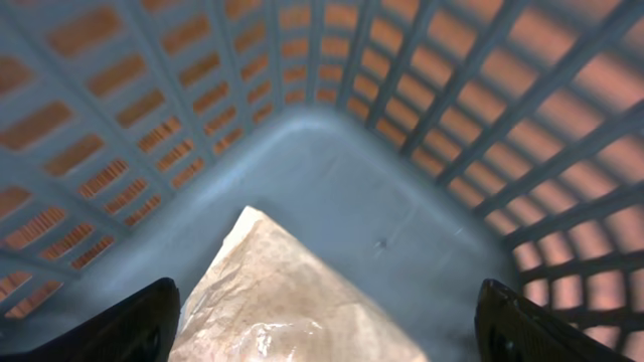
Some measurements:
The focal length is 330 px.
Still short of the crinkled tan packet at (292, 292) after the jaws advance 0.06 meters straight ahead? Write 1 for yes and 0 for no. 1
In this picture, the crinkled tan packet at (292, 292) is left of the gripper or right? Left.
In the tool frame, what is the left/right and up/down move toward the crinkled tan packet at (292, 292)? 0.020 meters left, 0.089 meters down.
